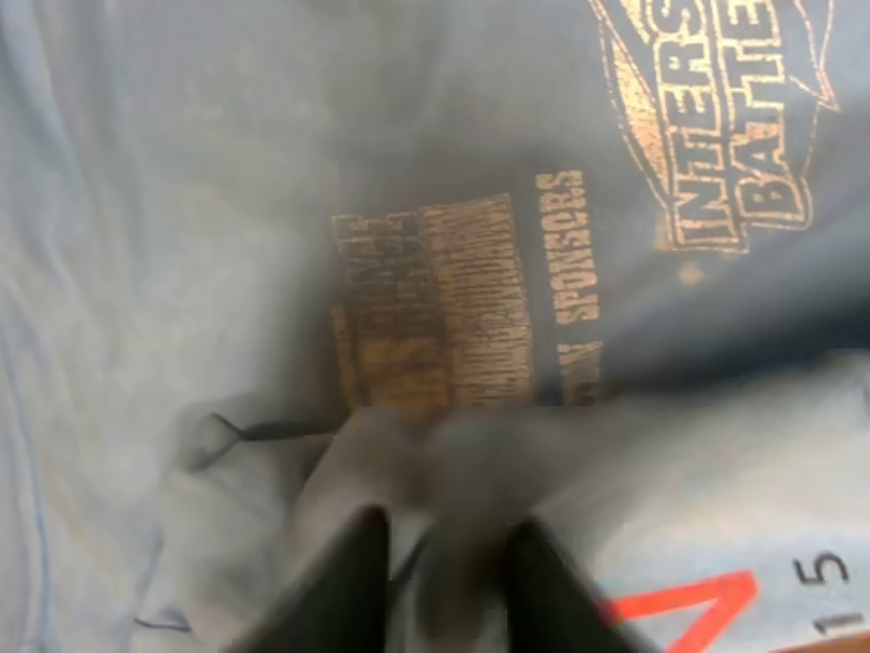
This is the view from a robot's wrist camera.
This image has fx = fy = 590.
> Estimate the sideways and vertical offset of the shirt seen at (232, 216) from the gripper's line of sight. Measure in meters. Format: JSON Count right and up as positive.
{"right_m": -0.062, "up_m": 0.027}
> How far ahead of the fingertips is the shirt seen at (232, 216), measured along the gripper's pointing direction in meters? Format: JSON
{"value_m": 0.095}
